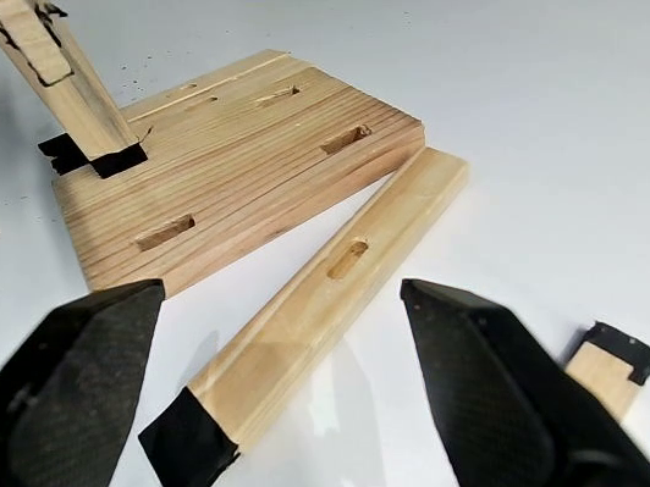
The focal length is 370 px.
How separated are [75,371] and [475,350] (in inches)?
2.70

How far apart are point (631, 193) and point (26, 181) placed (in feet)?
1.361

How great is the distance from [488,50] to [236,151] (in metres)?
0.254

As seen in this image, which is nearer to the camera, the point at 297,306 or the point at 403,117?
the point at 297,306

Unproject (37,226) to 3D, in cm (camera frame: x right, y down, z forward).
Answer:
(-20.0, -1.2, 24.6)

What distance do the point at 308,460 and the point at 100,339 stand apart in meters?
0.110

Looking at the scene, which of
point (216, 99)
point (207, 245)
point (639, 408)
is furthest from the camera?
point (216, 99)

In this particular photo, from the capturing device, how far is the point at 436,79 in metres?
0.329

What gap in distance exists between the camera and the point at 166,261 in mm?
192

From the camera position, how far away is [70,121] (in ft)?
0.703

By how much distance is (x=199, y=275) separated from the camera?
202mm

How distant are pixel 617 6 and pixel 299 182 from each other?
38.8 centimetres

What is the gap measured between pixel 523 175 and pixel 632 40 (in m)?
0.210

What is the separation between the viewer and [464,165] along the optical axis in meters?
0.229

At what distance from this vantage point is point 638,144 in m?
0.250

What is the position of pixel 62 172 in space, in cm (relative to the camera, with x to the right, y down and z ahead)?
(-19.8, -5.4, 27.1)

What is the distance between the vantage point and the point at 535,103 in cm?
29.2

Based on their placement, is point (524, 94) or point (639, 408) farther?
point (524, 94)

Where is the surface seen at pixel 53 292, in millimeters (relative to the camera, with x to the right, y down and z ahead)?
(-160, 29, 207)

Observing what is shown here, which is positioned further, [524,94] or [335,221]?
[524,94]

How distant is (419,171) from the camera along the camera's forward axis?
0.229 meters

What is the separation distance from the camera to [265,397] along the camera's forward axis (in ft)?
0.481

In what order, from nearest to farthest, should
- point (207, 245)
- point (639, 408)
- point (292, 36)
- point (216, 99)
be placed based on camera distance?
1. point (639, 408)
2. point (207, 245)
3. point (216, 99)
4. point (292, 36)
